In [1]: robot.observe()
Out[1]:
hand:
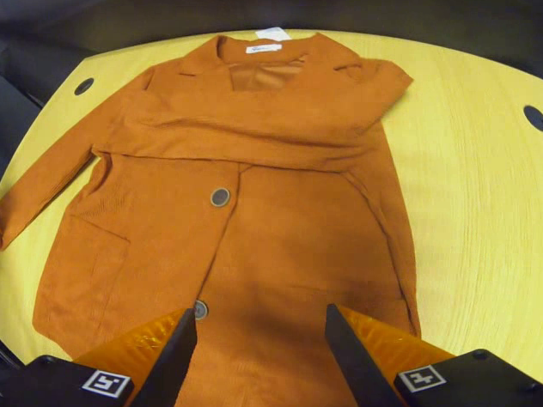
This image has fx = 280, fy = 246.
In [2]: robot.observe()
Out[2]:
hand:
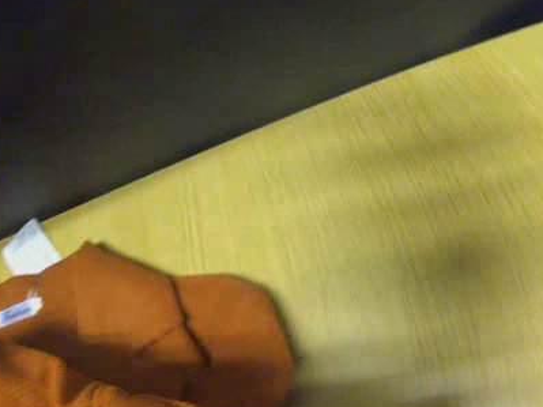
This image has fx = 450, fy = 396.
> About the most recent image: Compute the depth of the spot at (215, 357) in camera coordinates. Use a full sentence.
The estimated depth of the spot at (215, 357) from the camera is 22.3 centimetres.
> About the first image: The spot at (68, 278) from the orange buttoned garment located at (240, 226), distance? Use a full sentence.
Taking depth into account, the spot at (68, 278) and the orange buttoned garment located at (240, 226) are 24.8 centimetres apart.
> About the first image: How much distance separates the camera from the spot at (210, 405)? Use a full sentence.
The depth at the spot at (210, 405) is 19.4 centimetres.
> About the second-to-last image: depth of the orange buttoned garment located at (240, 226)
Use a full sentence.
In camera coordinates, the orange buttoned garment located at (240, 226) has a depth of 26.6 centimetres.
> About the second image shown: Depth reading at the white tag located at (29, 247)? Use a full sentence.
The white tag located at (29, 247) has a depth from the camera of 33.8 centimetres.
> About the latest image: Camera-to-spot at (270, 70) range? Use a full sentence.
The spot at (270, 70) has a depth from the camera of 24.6 centimetres.
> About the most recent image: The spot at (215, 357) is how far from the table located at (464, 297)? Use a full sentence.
The distance separating the table located at (464, 297) and the spot at (215, 357) is roughly 14.1 centimetres.
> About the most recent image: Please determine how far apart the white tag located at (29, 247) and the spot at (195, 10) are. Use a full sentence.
Going straight from the white tag located at (29, 247) to the spot at (195, 10) covers 28.1 centimetres.
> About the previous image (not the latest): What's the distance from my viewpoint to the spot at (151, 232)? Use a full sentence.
The spot at (151, 232) sits 27.8 centimetres from the camera.
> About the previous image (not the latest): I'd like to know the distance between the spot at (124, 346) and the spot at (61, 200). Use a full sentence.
A string stretched from the spot at (124, 346) to the spot at (61, 200) would measure 35.9 centimetres.
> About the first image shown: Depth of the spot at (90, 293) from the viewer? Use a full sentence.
In camera coordinates, the spot at (90, 293) has a depth of 26.3 centimetres.
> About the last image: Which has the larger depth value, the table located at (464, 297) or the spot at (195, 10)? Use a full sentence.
Of the table located at (464, 297) and the spot at (195, 10), the one farther from the camera is the table located at (464, 297).
